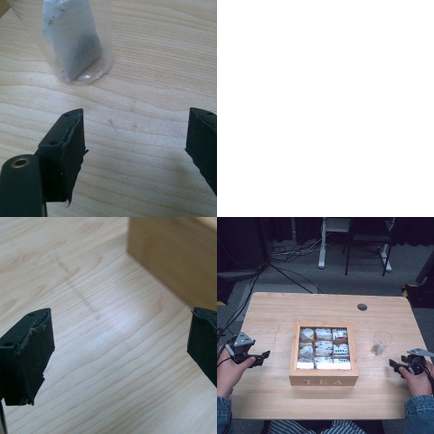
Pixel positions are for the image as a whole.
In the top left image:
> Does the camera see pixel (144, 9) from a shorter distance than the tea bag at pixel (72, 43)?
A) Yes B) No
B)
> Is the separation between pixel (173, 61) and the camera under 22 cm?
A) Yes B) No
A)
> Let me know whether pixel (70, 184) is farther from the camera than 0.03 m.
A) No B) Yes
B)
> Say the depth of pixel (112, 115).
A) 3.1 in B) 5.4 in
B)
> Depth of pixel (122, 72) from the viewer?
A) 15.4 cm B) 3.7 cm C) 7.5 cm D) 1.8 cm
A)
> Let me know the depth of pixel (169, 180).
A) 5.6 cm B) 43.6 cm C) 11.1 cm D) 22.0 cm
C)
